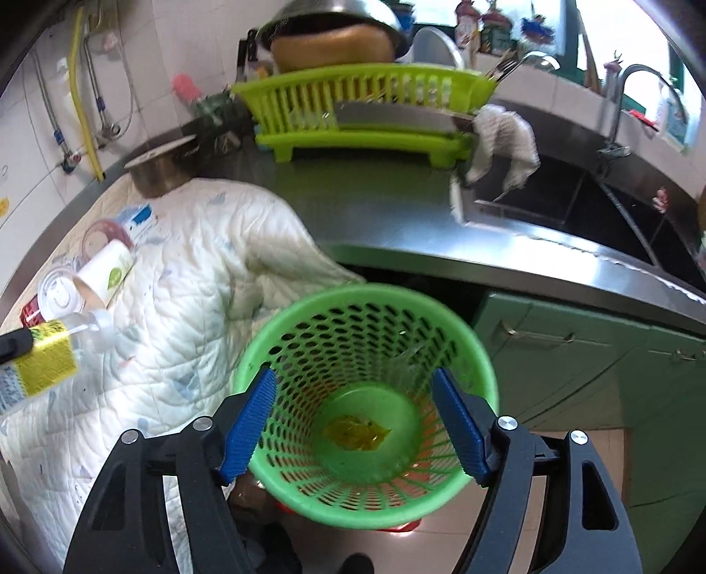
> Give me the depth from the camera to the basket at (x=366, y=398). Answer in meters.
The camera is 0.463 meters from the basket at (x=366, y=398).
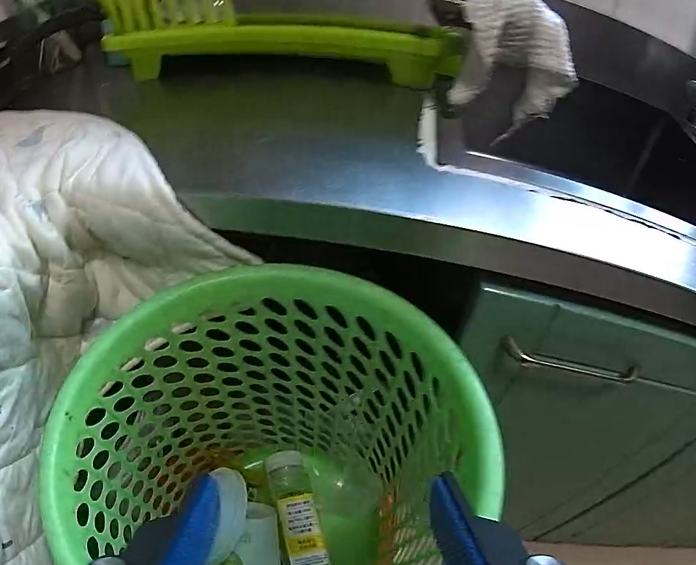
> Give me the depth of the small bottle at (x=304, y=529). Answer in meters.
The camera is 0.360 meters from the small bottle at (x=304, y=529).
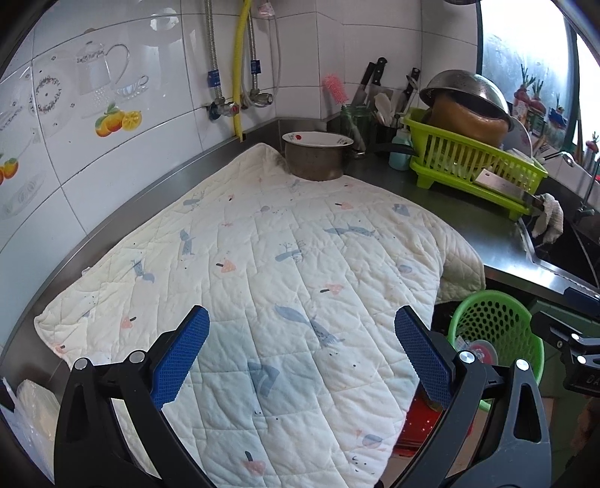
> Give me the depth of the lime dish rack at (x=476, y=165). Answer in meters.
The camera is 0.421 meters from the lime dish rack at (x=476, y=165).
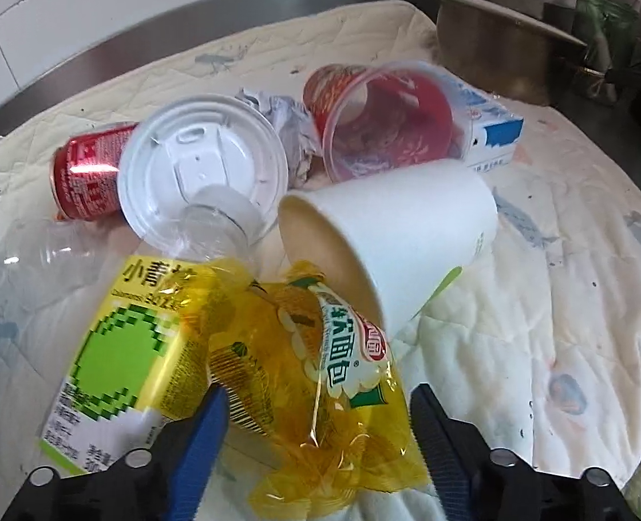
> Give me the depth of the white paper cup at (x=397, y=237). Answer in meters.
The camera is 0.121 meters from the white paper cup at (x=397, y=237).
